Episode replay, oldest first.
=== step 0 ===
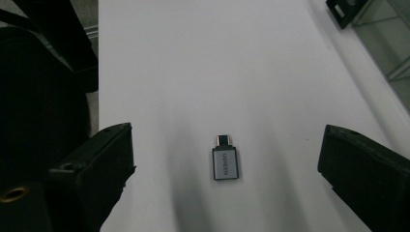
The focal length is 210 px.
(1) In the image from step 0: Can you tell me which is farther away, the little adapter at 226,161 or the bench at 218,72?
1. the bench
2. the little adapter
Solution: 1
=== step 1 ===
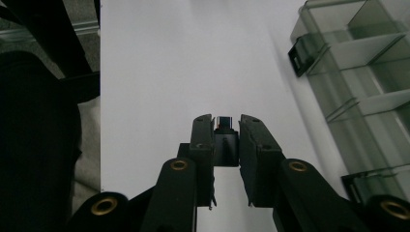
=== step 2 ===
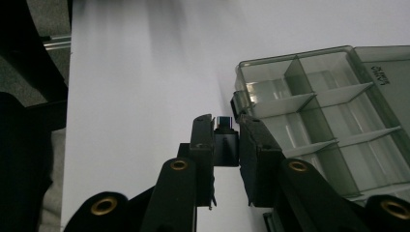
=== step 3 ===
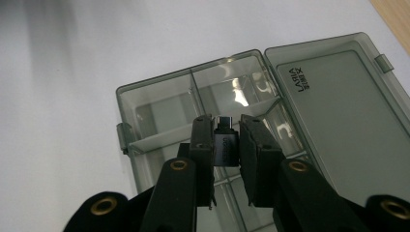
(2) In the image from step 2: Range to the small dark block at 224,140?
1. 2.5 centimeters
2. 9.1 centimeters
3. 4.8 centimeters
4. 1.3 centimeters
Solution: 2
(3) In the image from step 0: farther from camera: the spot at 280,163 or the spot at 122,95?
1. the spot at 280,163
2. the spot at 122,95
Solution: 2
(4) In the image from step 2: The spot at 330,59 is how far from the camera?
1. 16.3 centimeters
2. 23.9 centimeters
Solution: 2
